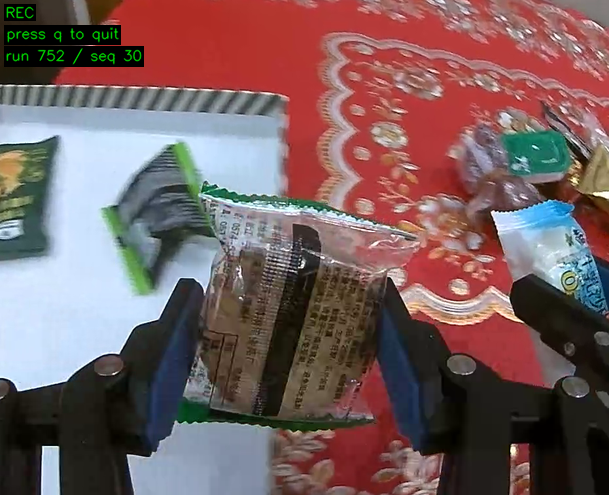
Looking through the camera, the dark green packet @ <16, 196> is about 19.8 centimetres away.
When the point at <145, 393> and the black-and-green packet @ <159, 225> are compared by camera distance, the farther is the black-and-green packet @ <159, 225>.
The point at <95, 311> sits 18.7 centimetres from the camera.
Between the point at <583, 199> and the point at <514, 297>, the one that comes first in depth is the point at <514, 297>.
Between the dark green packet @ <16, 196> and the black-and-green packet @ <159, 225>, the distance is 10.8 centimetres.
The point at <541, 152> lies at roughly 25.1 centimetres from the camera.
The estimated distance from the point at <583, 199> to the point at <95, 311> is 33.8 centimetres.
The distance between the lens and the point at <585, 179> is 25.2 centimetres.
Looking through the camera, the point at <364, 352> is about 10.8 centimetres away.
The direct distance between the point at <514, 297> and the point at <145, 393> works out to 13.4 centimetres.
